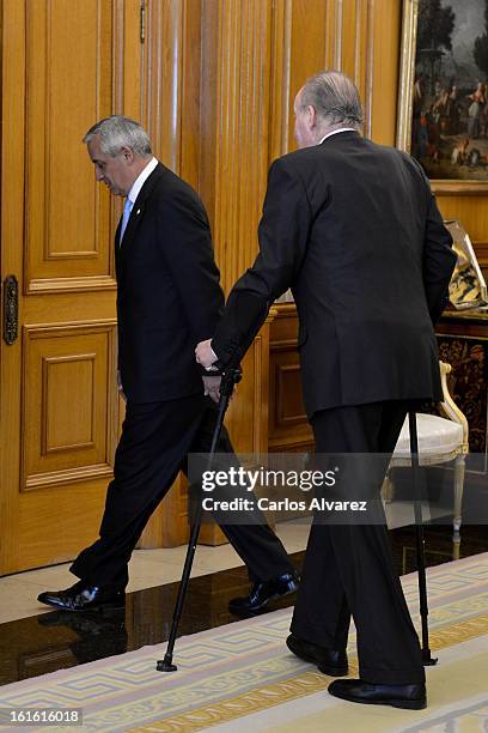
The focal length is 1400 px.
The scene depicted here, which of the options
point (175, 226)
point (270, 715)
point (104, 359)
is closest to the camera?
point (270, 715)

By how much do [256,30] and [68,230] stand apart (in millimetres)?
1261

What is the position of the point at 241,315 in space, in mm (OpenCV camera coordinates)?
(-9, -147, 4047)

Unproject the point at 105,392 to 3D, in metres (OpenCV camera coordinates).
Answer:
(-0.58, 0.11, 5.86)

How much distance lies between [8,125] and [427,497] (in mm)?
3108

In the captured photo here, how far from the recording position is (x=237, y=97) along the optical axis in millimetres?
6008

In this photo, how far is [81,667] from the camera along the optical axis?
437 cm

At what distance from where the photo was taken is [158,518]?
604 centimetres

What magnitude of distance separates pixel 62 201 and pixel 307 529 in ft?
6.59

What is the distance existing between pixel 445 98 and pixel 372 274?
390cm

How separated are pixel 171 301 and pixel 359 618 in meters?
1.42

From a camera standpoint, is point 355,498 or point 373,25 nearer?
point 355,498

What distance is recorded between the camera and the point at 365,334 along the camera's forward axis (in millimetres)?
3971

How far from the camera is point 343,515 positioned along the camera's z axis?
404cm

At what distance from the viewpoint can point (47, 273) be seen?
556cm

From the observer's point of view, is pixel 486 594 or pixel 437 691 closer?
pixel 437 691

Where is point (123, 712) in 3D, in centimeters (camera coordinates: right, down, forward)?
(-34, 98, 396)

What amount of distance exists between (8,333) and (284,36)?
2.00 metres

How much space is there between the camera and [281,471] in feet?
22.7

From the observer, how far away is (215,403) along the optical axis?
16.3 feet

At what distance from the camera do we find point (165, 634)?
15.6ft

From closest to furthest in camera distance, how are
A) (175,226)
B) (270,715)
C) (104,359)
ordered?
1. (270,715)
2. (175,226)
3. (104,359)

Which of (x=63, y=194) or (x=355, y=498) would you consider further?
(x=63, y=194)
